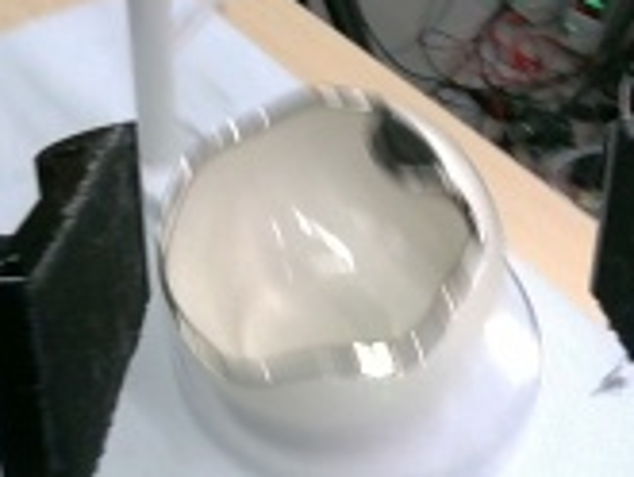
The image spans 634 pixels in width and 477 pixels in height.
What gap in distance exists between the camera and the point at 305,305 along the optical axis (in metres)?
0.36

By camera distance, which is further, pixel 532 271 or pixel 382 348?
pixel 532 271

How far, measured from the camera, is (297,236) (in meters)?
0.36

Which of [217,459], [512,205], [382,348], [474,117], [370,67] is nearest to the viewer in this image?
[382,348]

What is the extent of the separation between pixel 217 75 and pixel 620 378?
0.29 meters

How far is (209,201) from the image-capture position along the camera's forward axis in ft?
1.12

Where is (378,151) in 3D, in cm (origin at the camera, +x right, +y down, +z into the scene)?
(2.3, -3.2, 31.1)

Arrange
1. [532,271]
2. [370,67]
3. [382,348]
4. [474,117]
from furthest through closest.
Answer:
[474,117] > [370,67] > [532,271] > [382,348]

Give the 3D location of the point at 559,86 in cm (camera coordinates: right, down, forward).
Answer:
(45.7, -28.7, 158.1)

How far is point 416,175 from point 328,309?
0.09 m

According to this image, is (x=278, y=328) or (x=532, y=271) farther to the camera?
(x=532, y=271)

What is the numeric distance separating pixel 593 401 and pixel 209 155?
0.20 m

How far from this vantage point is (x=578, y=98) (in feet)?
5.02

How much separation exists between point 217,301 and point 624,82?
1346 millimetres

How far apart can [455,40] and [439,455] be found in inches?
58.33

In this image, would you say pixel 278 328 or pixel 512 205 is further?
pixel 512 205

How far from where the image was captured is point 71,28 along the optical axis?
0.54m

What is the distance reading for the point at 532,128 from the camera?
4.859 feet

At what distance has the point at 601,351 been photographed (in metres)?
0.40

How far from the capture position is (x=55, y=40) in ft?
1.73

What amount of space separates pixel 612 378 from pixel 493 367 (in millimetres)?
60

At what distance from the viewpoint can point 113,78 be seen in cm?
50.5

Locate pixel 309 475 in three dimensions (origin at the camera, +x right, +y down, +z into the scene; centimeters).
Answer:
(-0.3, 9.2, 32.8)
